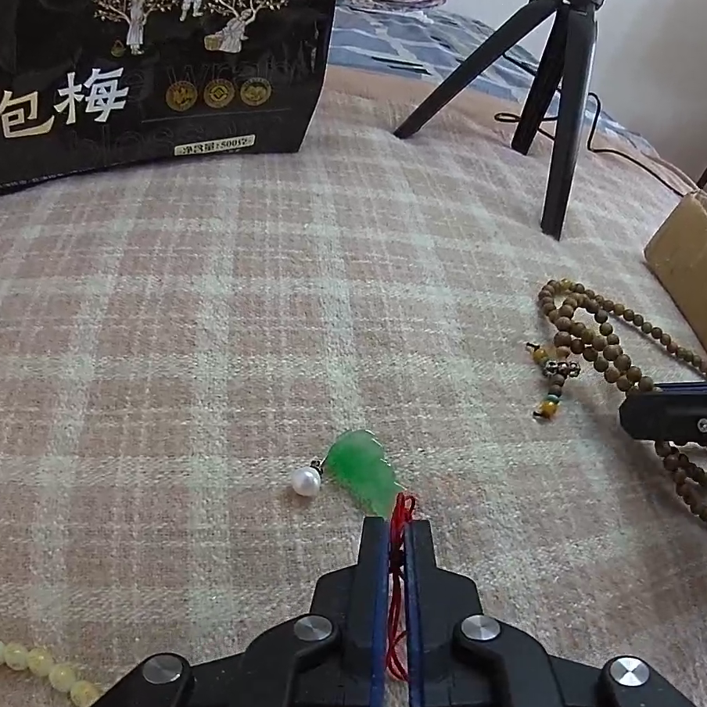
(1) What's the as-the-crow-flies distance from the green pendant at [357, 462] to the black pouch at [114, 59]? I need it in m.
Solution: roughly 0.22 m
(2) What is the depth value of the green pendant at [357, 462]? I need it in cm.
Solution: roughly 15 cm
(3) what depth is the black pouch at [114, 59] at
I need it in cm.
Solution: roughly 16 cm
